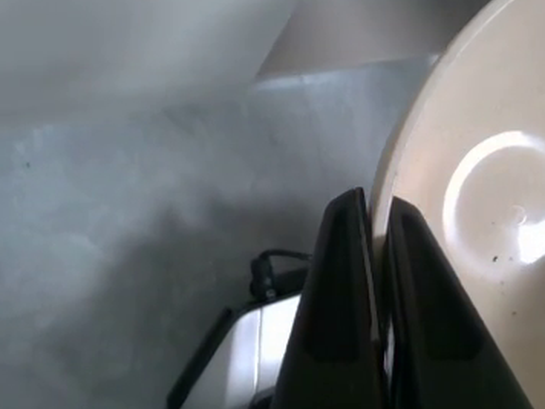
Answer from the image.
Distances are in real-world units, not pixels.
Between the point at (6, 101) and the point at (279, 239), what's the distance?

408 millimeters

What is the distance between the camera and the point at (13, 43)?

400 millimeters

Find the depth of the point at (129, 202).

738 millimeters

